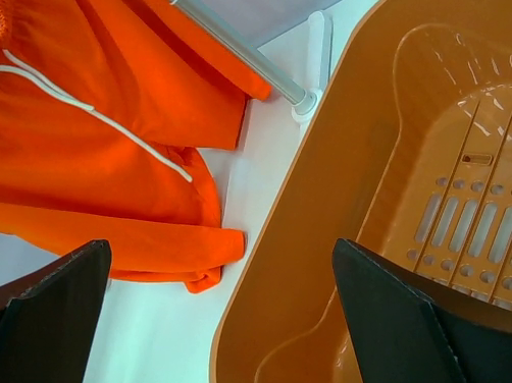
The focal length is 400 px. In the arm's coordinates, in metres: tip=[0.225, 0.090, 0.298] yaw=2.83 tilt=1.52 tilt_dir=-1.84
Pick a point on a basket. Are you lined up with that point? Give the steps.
Basket: at (420, 161)
Where the gripper would land, going straight down: (466, 368)
Gap right in the picture ≈ 0.027 m, after correcting for the viewing angle (in raw pixels, the point is left of the landing spot)
Gap up in the picture ≈ 0.191 m
Picture right, in the arm's axes = (cos(yaw), sin(yaw)) = (cos(2.83), sin(2.83)) = (-0.952, 0.307)
Picture up, in the arm's axes = (-sin(yaw), cos(yaw)) = (-0.307, -0.952)
Move = gap right · picture right + gap up · picture up = 0.027 · (-0.952, 0.307) + 0.191 · (-0.307, -0.952) = (-0.084, -0.174) m
Target = tip + move = (0.225, 0.090) + (-0.084, -0.174) = (0.141, -0.084) m
Distance to move = √((-0.084)² + (-0.174)²) = 0.193 m
Lined up (within 0.02 m)? 0.193 ≥ 0.02, so no
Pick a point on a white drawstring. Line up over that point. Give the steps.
White drawstring: at (23, 69)
Where the gripper would land, going straight down: (466, 368)
Gap right in the picture ≈ -0.250 m
Gap up in the picture ≈ 0.300 m
Picture right, in the arm's axes = (cos(yaw), sin(yaw)) = (cos(2.83), sin(2.83)) = (-0.952, 0.307)
Picture up, in the arm's axes = (-sin(yaw), cos(yaw)) = (-0.307, -0.952)
Move = gap right · picture right + gap up · picture up = -0.250 · (-0.952, 0.307) + 0.300 · (-0.307, -0.952) = (0.146, -0.362) m
Target = tip + move = (0.225, 0.090) + (0.146, -0.362) = (0.371, -0.272) m
Distance to move = √(0.146² + (-0.362)²) = 0.390 m
Lined up already (within 0.02 m)? 0.390 ≥ 0.02, so no
